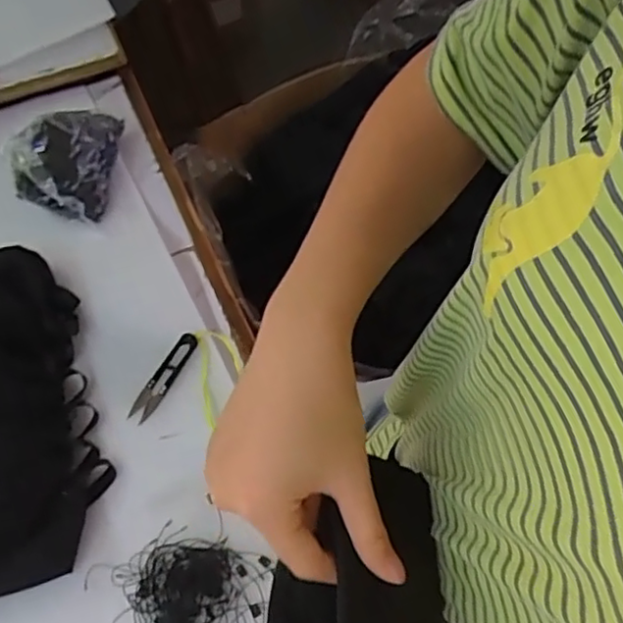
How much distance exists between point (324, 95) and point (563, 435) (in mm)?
1065

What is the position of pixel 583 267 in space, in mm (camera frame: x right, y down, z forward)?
(93, -15, 227)

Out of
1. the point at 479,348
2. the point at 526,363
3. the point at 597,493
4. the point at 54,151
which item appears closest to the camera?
the point at 597,493

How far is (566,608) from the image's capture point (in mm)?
223

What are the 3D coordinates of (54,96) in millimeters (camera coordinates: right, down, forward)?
(-344, -285, 893)

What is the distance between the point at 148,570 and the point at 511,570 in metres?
0.382

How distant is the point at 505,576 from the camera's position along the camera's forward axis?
261mm

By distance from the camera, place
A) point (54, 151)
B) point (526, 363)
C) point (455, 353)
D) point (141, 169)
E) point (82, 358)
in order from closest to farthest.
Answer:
point (526, 363)
point (455, 353)
point (82, 358)
point (54, 151)
point (141, 169)

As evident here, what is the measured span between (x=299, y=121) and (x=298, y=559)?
1018 millimetres

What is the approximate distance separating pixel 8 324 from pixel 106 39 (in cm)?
44.1

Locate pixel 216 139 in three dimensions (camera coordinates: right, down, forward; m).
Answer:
(-0.160, -0.285, 1.117)

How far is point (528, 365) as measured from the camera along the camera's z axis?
0.248 m

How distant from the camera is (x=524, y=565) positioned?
249mm

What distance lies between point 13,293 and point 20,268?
3.2 cm

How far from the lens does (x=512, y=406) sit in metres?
0.261

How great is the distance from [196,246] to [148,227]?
0.060 meters

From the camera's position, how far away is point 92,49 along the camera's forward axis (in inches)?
34.54

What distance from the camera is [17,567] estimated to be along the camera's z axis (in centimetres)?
53.5

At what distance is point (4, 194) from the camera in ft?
2.813

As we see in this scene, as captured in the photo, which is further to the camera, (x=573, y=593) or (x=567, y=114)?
(x=567, y=114)

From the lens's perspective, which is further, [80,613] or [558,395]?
[80,613]

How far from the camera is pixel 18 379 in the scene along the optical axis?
61.5 centimetres

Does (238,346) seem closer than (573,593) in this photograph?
No
